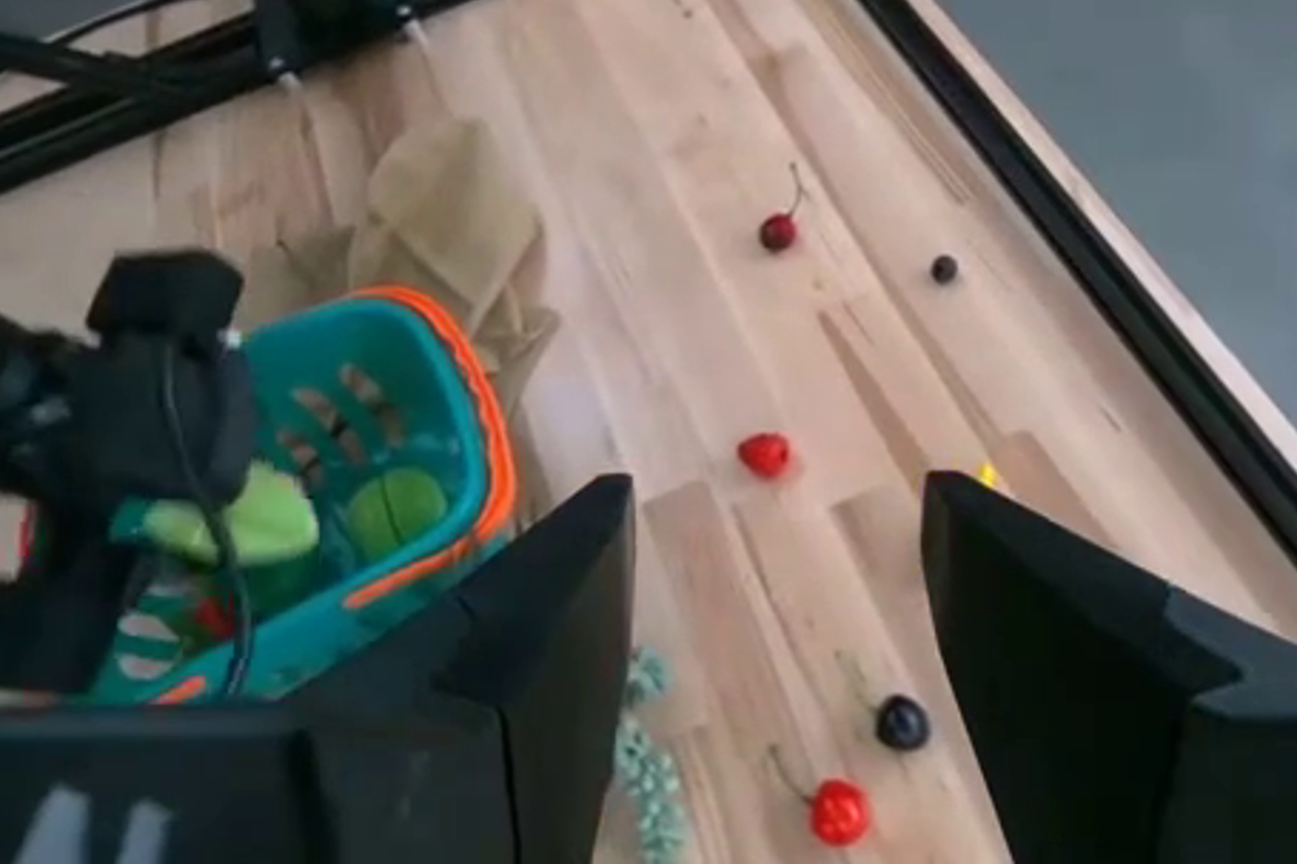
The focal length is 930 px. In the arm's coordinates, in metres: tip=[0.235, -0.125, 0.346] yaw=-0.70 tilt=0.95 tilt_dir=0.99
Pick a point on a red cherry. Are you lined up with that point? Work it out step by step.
Red cherry: at (839, 805)
Spot straight below the gripper: (862, 827)
Offset right in the image ≈ -0.009 m
Offset up in the image ≈ 0.009 m
Image right, in the arm's axes = (cos(yaw), sin(yaw)) = (cos(-0.70), sin(-0.70)) = (0.765, -0.644)
Image up, in the arm's axes = (-sin(yaw), cos(yaw)) = (0.644, 0.765)
Move = offset right * image right + offset up * image up = -0.009 * (0.765, -0.644) + 0.009 * (0.644, 0.765) = (-0.001, 0.013) m
New position = tip + move = (0.235, -0.125) + (-0.001, 0.013) = (0.234, -0.112) m
Distance to move = sqrt((-0.001)^2 + 0.013^2) = 0.013 m
Lined up (within 0.02 m)? 0.013 < 0.02, so yes
